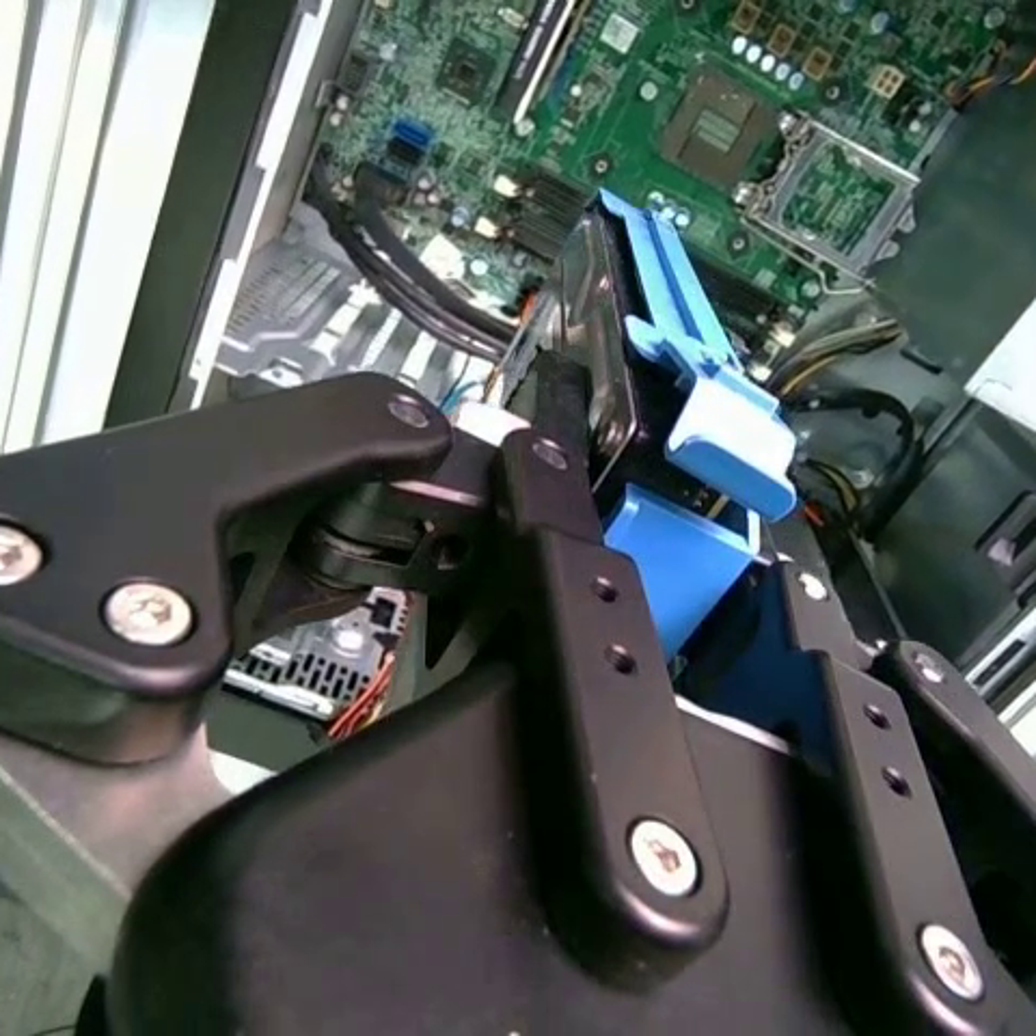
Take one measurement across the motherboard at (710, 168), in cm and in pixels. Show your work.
Physical size ≈ 27.0 cm
Opposite edges: (331, 168), (922, 168)
Size in pixels = 922 - 331 = 591 px
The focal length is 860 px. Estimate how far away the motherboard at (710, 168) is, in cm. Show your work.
Distance = focal length × physical size / size in pixels = 860 × 27.0 / 591 = 39.3 cm
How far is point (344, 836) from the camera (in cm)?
6.2
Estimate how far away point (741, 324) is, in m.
0.42
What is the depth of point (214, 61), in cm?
23.4
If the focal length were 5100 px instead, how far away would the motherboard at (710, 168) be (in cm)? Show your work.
Distance = focal length × physical size / size in pixels = 5100 × 27.0 / 591 = 233.0 cm
